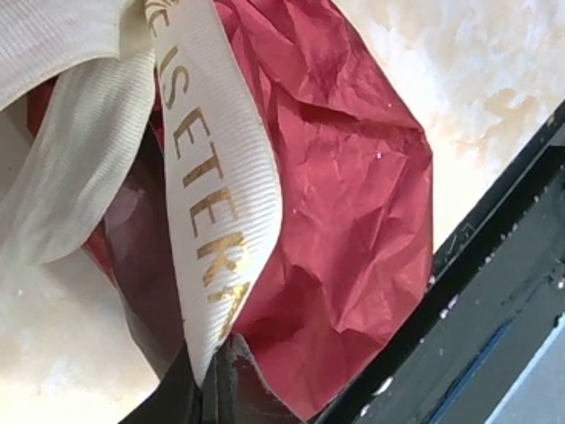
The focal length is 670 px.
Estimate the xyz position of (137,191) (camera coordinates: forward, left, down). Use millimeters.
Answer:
(167, 37, -5)

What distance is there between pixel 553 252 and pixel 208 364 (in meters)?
0.403

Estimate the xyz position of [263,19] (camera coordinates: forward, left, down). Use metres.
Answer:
(0.185, 0.006, -0.052)

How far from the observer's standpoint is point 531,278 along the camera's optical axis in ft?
1.507

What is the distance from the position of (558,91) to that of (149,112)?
0.352 m

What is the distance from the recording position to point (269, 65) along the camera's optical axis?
0.190 meters

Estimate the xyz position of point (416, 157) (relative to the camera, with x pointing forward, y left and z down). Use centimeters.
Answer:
(25.1, -4.8, -1.9)

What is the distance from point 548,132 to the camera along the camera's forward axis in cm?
43.8

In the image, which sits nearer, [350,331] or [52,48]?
[52,48]

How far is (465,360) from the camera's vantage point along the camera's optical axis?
432 millimetres

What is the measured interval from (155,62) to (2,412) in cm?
15.9

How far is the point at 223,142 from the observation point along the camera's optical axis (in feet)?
0.384

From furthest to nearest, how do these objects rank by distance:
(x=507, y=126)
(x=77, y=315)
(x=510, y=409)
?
(x=510, y=409) > (x=507, y=126) > (x=77, y=315)

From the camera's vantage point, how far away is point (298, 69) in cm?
20.0

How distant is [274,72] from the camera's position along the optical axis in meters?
0.192

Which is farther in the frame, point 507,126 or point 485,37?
point 507,126

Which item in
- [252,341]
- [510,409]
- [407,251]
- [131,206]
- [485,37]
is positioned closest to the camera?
[131,206]

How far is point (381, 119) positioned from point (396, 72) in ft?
0.332

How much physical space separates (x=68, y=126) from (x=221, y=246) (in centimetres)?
4.6

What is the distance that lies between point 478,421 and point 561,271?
12.0cm

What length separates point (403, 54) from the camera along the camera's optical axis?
1.060 feet

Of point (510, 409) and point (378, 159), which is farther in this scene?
point (510, 409)

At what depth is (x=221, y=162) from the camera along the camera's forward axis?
0.116 m
